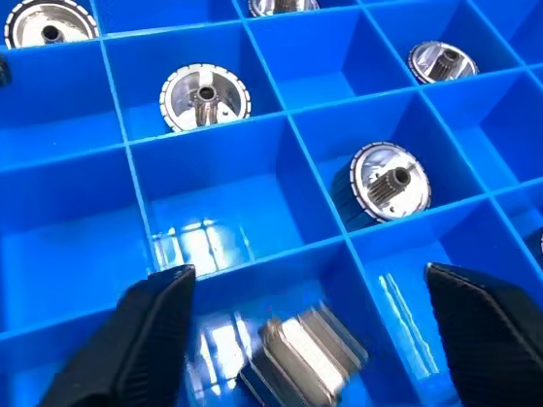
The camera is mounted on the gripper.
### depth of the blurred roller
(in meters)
0.104 metres

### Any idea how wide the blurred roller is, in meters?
0.033 metres

